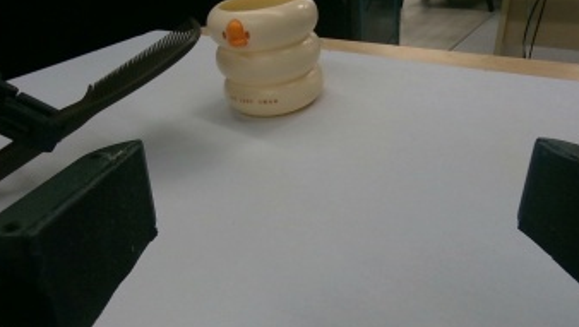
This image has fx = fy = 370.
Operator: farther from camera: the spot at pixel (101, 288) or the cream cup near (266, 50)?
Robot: The cream cup near (266, 50)
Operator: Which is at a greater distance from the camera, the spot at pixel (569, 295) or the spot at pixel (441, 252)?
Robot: The spot at pixel (441, 252)
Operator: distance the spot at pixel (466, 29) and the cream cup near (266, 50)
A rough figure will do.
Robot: 277 centimeters
